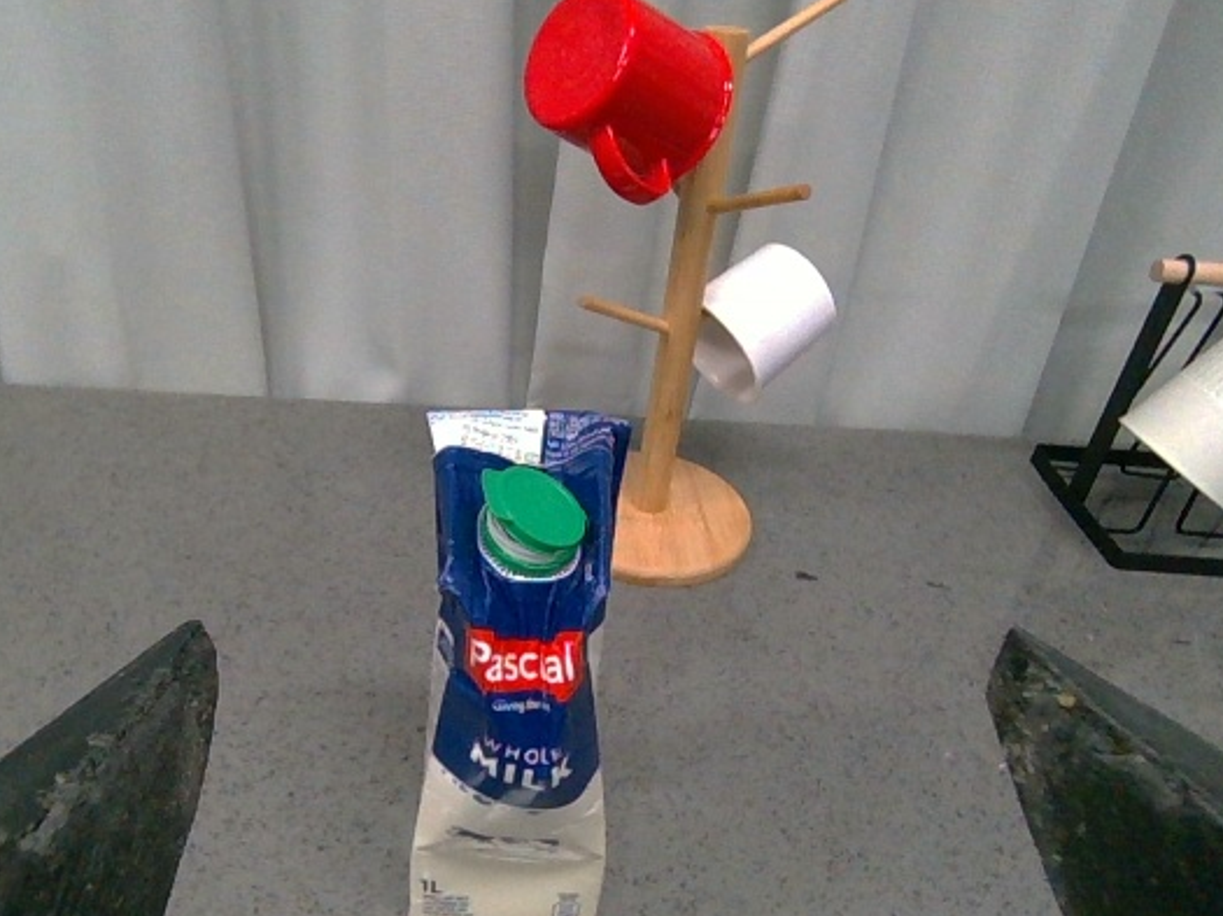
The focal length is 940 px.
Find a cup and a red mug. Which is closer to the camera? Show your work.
Cup: pixel (767, 308), depth: about 51.2 cm
Red mug: pixel (632, 87), depth: about 38.5 cm
Depths: 38.5 < 51.2
Closer: red mug
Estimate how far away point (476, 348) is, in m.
0.684
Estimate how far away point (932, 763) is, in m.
0.448
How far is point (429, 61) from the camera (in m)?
0.574
